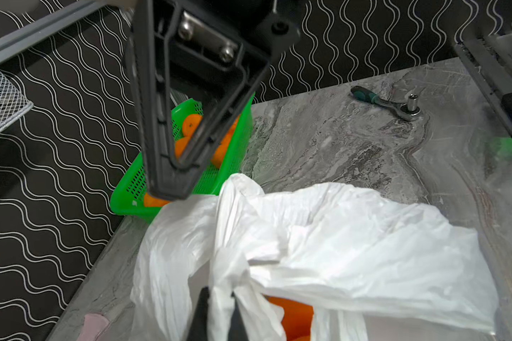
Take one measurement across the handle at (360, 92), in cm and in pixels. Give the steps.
Physical size ≈ 6.2 cm
Endpoints: (351, 88), (376, 100)
Apparent size = √((376 - 351)² + (100 - 88)²) = 28 px
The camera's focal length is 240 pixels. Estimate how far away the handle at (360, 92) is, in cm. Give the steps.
Distance = focal length · physical size / apparent size = 240 · 6.2 / 28 = 53.1 cm
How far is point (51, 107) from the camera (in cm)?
52.3
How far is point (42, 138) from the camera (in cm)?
50.4
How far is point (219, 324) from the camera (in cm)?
7.3
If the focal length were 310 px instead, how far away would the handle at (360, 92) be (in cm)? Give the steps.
Distance = focal length · physical size / apparent size = 310 · 6.2 / 28 = 68.6 cm
